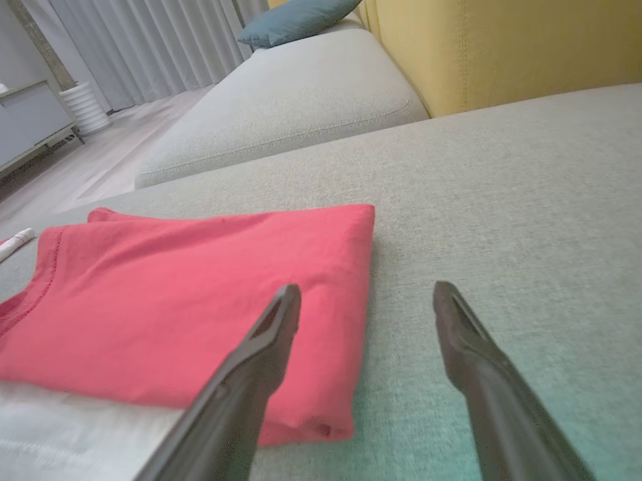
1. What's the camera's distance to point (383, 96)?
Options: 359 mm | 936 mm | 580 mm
580 mm
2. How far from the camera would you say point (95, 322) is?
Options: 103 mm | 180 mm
180 mm
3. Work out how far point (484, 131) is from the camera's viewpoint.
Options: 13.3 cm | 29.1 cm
29.1 cm
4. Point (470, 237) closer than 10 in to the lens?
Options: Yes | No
Yes
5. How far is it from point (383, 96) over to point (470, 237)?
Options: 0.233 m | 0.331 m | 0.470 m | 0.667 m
0.470 m
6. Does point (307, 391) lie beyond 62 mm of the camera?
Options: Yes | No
Yes
